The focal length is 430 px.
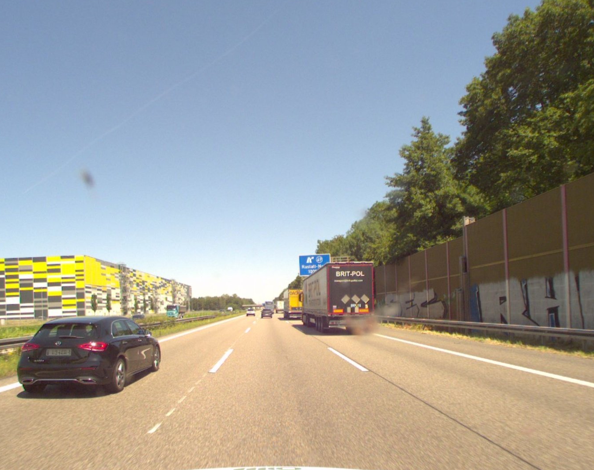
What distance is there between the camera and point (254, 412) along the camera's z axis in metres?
5.96

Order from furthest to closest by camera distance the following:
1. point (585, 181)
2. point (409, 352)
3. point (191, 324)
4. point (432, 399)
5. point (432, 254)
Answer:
point (191, 324) > point (432, 254) > point (585, 181) > point (409, 352) > point (432, 399)

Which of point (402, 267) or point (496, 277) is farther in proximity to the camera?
point (402, 267)

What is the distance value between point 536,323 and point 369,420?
16.2m

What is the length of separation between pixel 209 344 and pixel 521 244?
14628mm

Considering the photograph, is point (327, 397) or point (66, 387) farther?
point (327, 397)

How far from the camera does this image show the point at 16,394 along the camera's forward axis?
191 inches

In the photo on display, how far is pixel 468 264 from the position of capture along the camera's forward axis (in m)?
25.3

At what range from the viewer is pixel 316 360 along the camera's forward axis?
1217 cm

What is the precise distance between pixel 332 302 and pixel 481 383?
1412 centimetres

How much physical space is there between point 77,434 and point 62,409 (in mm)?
586

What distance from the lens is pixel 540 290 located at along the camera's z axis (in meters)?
18.8

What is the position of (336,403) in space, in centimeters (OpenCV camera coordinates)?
(62, 262, 653)

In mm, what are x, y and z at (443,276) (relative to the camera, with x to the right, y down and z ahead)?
(10494, 3179, 32264)

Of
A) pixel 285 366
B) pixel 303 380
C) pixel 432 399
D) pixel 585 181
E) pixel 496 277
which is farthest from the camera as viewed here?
pixel 496 277

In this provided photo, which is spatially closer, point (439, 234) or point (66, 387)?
point (66, 387)

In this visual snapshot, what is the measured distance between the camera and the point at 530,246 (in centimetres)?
1962

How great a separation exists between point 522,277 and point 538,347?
209 inches

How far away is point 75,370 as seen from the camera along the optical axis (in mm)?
5701

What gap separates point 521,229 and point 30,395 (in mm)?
20458

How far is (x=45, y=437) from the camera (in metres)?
4.68

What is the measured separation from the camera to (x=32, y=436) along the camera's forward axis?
4671 millimetres

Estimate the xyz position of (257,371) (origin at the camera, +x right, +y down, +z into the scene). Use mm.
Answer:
(-986, 3274, 9982)
